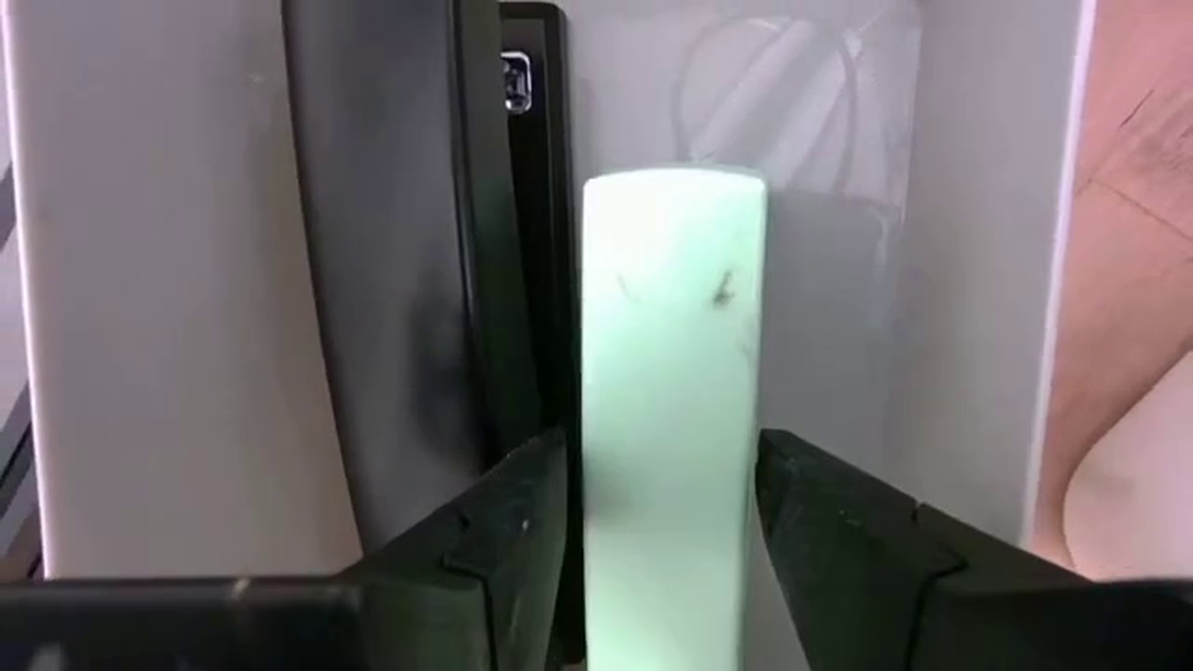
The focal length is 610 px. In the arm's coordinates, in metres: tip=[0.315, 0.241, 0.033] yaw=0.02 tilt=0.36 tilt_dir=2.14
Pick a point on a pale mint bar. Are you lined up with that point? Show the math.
Pale mint bar: pixel (671, 410)
Spot straight below the gripper: (657, 447)
Error right in the image ≈ 0.004 m
Error up in the image ≈ 0.009 m
Image right, in the arm's axes = (cos(yaw), sin(yaw)) = (cos(0.02), sin(0.02)) = (1.000, 0.020)
Image up, in the arm's axes = (-sin(yaw), cos(yaw)) = (-0.020, 1.000)
Move = error right * image right + error up * image up = 0.004 * (1.000, 0.020) + 0.009 * (-0.020, 1.000) = (0.004, 0.009) m
Target = tip + move = (0.315, 0.241) + (0.004, 0.009) = (0.319, 0.250) m
Length of the move = sqrt(0.004^2 + 0.009^2) = 0.010 m
Lined up (within 0.02 m)? 0.010 < 0.02, so yes
